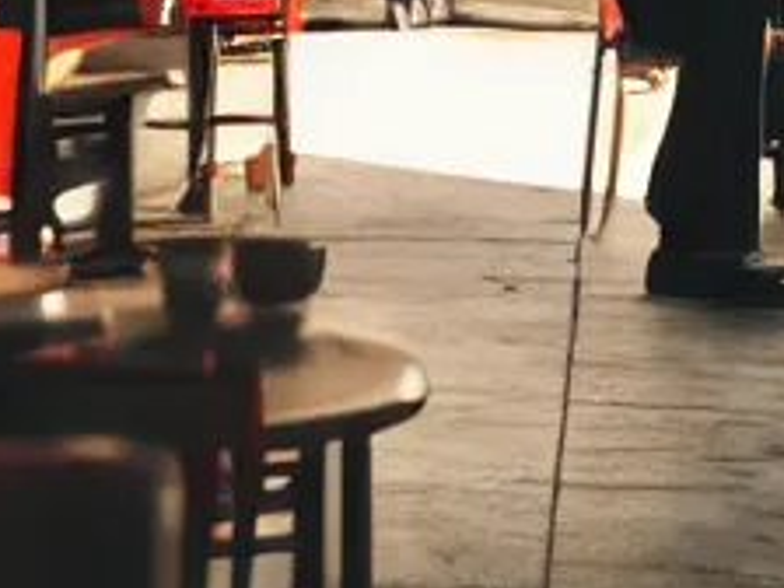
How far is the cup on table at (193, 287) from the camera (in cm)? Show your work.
Edges: (193, 234), (193, 328)
Actual span ~ 8.6 cm
Apparent span = 328 - 234 = 94 px
Focal length ~ 3560 px
Depth = focal length * actual span / apparent span = 3560 * 8.6 / 94 = 325.7 cm
